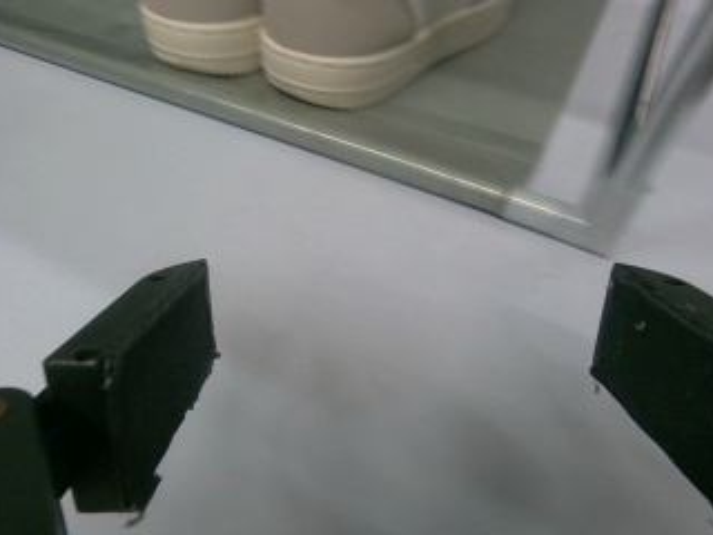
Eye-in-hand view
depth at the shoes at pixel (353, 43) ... 18.2 cm
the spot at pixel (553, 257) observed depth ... 15.2 cm
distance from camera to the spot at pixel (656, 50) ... 22.6 cm
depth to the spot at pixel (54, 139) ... 18.5 cm
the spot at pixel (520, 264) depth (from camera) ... 15.0 cm
